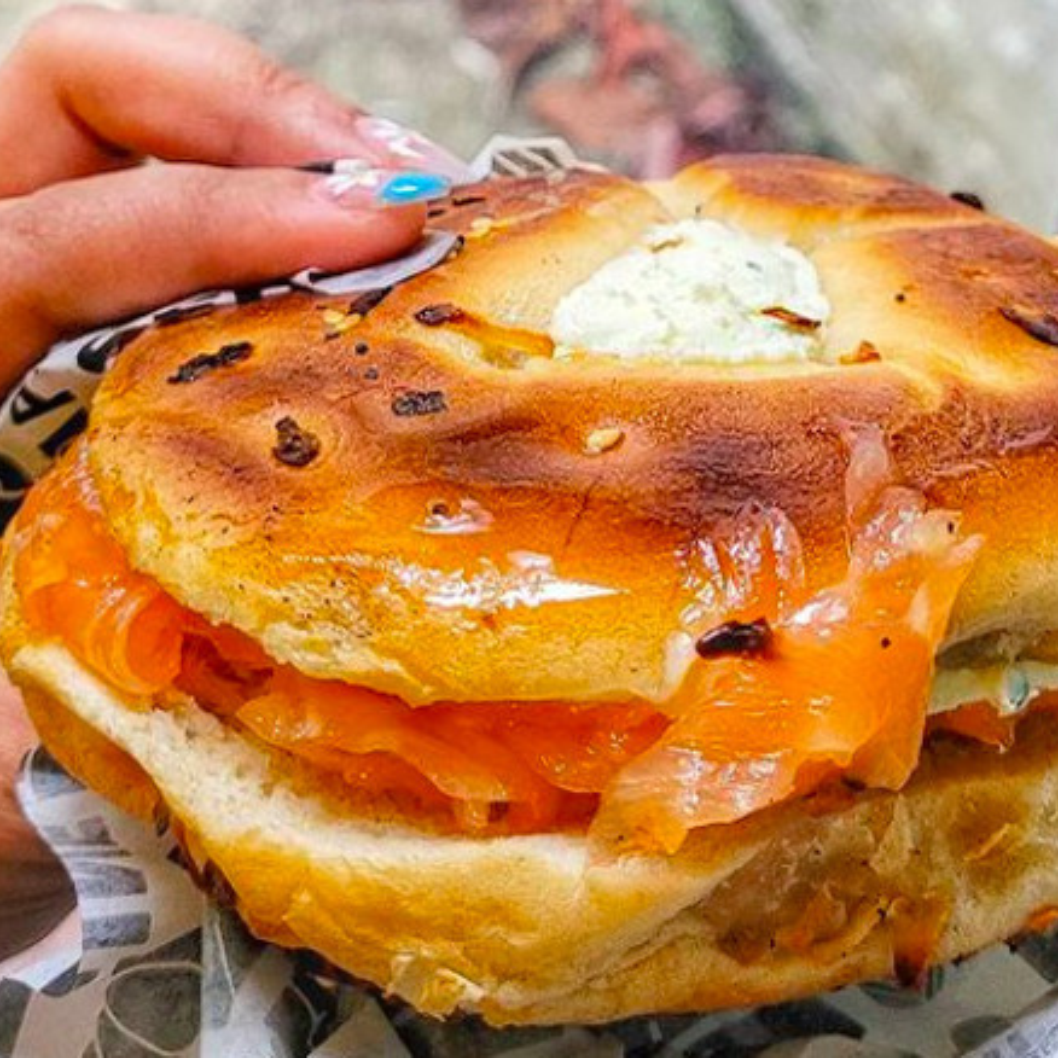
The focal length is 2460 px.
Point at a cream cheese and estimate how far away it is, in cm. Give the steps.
Location: (696, 300)
Edge pixels: (551, 315), (824, 293)
Size in pixels = √((824 - 551)² + (315 - 293)²) = 274 px
Real size ≈ 2.7 cm
Distance from the camera = focal length × real size / size in pixels = 2460 × 2.7 / 274 = 24.2 cm
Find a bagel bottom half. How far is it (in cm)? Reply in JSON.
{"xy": [641, 907], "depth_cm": 20.6}
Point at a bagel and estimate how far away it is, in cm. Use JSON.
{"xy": [646, 590], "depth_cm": 20.6}
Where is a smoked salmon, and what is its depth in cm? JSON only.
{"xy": [571, 757], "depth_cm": 21.1}
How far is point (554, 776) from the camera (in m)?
0.210
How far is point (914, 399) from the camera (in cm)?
22.3
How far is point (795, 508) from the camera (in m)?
0.211
